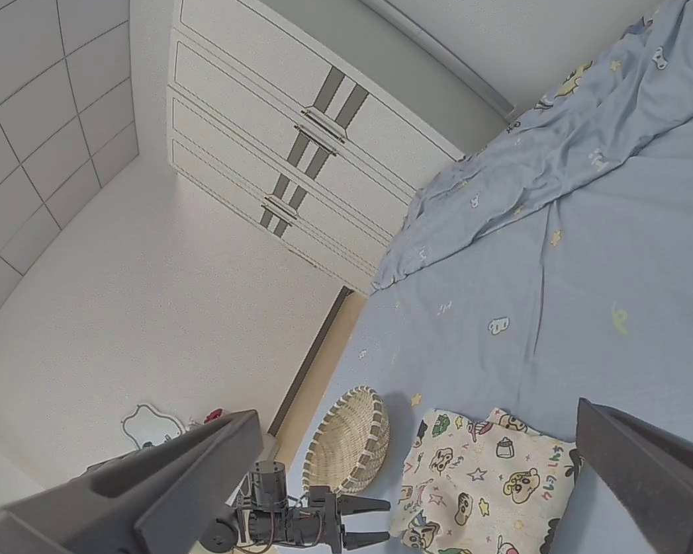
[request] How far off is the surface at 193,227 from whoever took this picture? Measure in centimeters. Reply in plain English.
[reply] The distance between the lens and the surface at 193,227 is 373.2cm.
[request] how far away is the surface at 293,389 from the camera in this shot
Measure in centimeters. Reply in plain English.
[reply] The surface at 293,389 appears at a camera distance of 366.6cm.
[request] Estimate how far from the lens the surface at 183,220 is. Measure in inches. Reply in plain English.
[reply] Along the camera's viewing axis, the surface at 183,220 is 145.9in out.
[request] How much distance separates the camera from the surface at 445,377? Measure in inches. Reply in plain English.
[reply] The depth of the surface at 445,377 is 25.3in.
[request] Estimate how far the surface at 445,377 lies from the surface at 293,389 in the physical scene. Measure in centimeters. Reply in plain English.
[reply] The surface at 293,389 and the surface at 445,377 sit about 328.2cm from each other.
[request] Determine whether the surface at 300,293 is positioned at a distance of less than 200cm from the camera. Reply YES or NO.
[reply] NO.
